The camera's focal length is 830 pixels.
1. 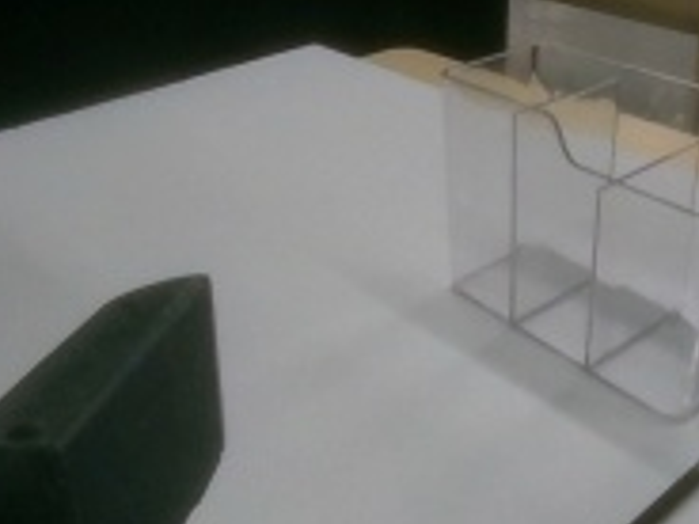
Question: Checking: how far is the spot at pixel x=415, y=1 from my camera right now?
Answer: about 109.3 cm

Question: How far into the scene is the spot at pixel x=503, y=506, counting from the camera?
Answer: about 26.2 cm

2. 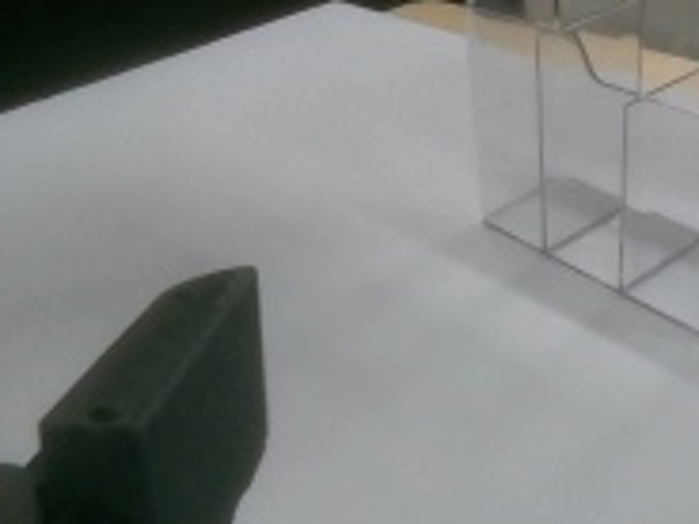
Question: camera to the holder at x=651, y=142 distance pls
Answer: about 26.6 cm

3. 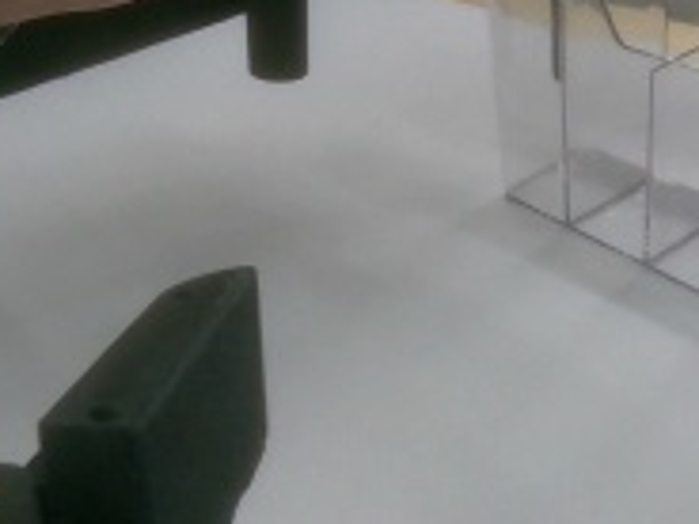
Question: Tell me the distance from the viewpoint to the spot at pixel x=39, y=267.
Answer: about 37.4 cm

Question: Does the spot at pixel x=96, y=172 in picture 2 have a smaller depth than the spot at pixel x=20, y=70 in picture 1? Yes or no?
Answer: yes

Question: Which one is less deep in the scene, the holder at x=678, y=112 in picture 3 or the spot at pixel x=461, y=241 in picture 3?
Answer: the holder at x=678, y=112 in picture 3

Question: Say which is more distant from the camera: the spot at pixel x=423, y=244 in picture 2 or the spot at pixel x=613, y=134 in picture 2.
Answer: the spot at pixel x=423, y=244 in picture 2

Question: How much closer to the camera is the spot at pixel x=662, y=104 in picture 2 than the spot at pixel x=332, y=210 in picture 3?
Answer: 11.8 cm

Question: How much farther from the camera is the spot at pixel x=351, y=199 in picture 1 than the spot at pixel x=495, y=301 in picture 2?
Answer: 12.6 cm

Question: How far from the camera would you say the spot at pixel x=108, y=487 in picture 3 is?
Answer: about 6.7 cm

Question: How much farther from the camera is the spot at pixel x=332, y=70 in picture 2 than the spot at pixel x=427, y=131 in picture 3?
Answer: 12.0 cm

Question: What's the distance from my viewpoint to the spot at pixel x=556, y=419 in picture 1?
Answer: about 29.3 cm

